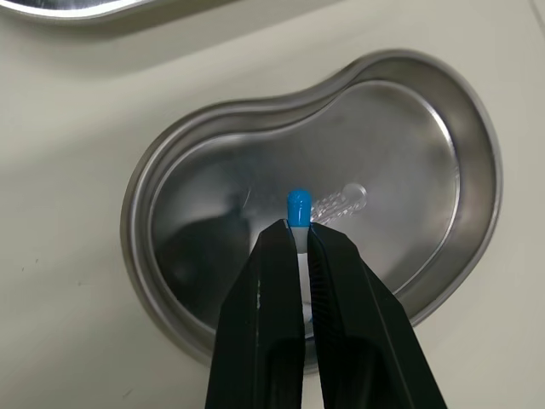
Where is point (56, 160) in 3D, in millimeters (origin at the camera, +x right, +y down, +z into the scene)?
(-84, -18, 128)

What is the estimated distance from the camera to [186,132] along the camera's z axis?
0.406 feet

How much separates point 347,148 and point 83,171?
11.7 centimetres

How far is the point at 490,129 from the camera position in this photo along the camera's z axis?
7.32 inches

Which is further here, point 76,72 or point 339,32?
point 339,32

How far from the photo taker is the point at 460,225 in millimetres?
174

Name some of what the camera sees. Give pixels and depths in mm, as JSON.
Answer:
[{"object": "held capsule", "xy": [298, 209], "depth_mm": 100}]

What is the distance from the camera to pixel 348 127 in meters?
0.165

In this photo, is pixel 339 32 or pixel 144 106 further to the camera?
pixel 339 32

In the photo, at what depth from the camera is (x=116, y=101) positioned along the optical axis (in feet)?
0.437

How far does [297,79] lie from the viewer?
0.523 ft

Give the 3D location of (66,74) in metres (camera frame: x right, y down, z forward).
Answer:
(-0.080, -0.051, 0.128)

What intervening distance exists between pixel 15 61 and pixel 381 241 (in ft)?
0.571

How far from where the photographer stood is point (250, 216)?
14.5 centimetres

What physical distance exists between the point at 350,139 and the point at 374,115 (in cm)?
1.9

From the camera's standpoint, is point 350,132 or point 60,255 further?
point 350,132

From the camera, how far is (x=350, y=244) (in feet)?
0.260

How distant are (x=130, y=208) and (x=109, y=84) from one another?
0.057 m
